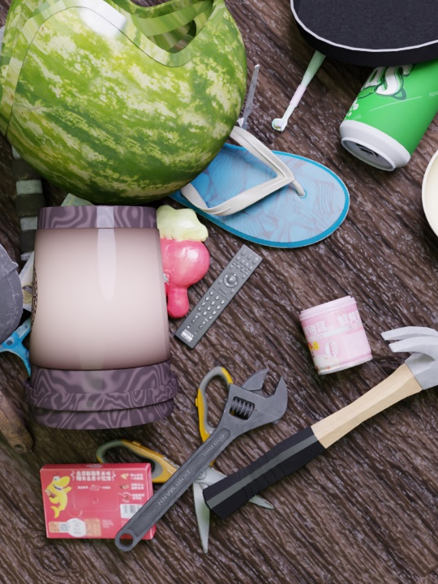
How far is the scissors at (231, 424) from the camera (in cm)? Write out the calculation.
Edge pixels: (281, 377), (117, 548)
True span across the line of sight ≈ 28.4 cm
Span in the image = √((281 - 117)² + (548 - 377)²) = 237 px
Focal length ≈ 740 px
Depth = focal length × true span / span in the image = 740 × 28.4 / 237 = 88.7 cm
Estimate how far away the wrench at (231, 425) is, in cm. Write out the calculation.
Edge pixels: (115, 536), (286, 385)
True span across the line of sight ≈ 26.6 cm
Span in the image = √((286 - 115)² + (536 - 385)²) = 228 px
Depth = focal length × true span / span in the image = 740 × 26.6 / 228 = 86.3 cm
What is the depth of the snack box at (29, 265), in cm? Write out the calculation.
Edge pixels: (84, 199), (23, 308)
True span across the line of sight ≈ 15.0 cm
Span in the image = √((84 - 23)² + (308 - 199)²) = 125 px
Depth = focal length × true span / span in the image = 740 × 15.0 / 125 = 88.8 cm
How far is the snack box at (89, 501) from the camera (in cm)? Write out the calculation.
Edge pixels: (41, 493), (153, 493)
True span across the line of sight ≈ 13.4 cm
Span in the image = 153 - 41 = 112 px
Depth = focal length × true span / span in the image = 740 × 13.4 / 112 = 88.5 cm
